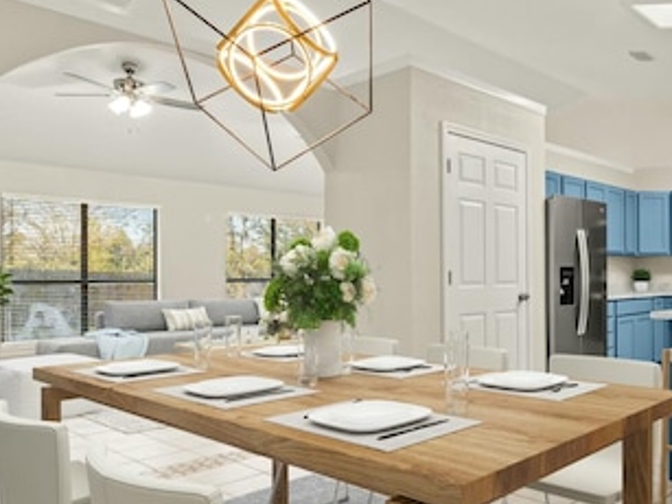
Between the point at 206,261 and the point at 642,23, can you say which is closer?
the point at 642,23

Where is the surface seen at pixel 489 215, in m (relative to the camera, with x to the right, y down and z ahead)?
(1.12, -0.26, 4.69)

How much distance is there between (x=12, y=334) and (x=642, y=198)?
23.9ft

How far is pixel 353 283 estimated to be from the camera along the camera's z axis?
6.89 ft

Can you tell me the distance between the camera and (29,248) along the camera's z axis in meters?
8.46

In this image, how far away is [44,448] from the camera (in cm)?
146

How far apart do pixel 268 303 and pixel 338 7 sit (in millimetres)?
2277

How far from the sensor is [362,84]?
4.70 m

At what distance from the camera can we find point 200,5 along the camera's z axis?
3.80 metres

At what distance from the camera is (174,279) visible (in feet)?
29.8

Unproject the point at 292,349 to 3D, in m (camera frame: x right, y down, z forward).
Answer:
(-0.16, 0.39, 2.74)

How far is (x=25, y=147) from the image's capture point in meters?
7.91

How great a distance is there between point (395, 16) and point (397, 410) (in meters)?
2.80

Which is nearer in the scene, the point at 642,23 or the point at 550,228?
the point at 642,23

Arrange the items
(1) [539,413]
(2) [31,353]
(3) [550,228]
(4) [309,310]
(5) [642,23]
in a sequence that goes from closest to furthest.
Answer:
(1) [539,413]
(4) [309,310]
(5) [642,23]
(3) [550,228]
(2) [31,353]

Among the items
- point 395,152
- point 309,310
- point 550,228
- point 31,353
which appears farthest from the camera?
point 31,353

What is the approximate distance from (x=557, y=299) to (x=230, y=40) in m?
3.93

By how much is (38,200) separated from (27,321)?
1389 millimetres

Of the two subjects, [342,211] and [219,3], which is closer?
[219,3]

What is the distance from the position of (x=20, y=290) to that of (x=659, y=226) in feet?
23.8

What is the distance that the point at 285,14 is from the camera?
6.34 feet

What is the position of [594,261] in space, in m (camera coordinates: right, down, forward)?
(2.31, 0.08, 5.63)

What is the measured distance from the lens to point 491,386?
1868mm
